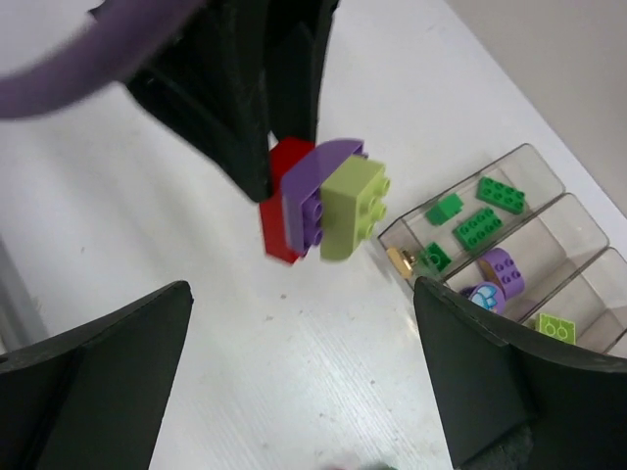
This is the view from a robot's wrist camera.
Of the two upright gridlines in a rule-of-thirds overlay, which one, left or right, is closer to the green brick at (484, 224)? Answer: Right.
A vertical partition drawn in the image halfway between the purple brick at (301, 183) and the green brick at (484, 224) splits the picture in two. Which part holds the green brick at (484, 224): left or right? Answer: Right.
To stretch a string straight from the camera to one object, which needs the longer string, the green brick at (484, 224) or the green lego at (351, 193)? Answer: The green brick.
